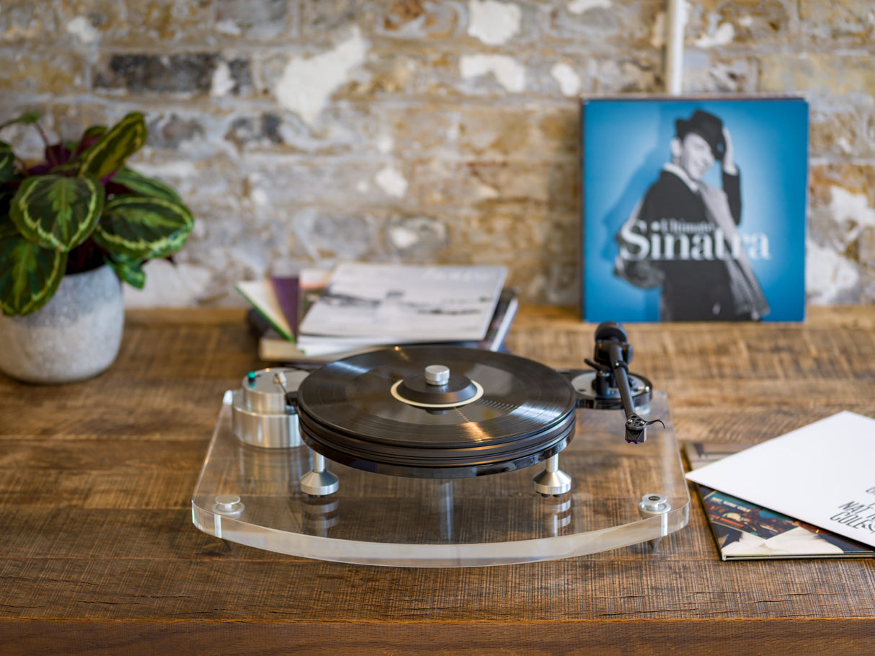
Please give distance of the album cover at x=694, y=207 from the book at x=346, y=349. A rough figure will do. 0.6 m
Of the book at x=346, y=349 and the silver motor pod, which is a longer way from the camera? the book
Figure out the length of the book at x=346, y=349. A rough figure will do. 0.3 m
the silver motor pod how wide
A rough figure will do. 0.1 m
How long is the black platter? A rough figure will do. 0.3 m
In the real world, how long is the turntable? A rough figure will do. 0.5 m
